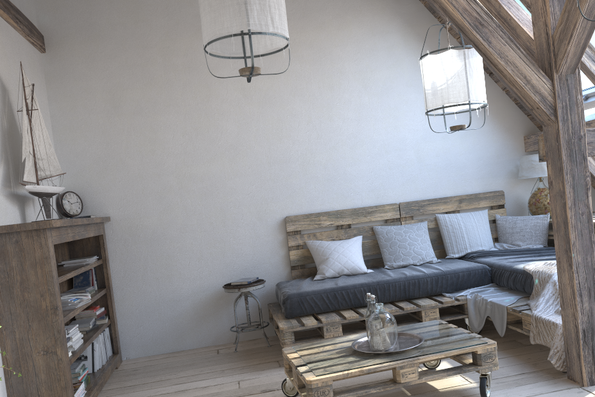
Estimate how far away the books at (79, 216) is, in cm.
441.7
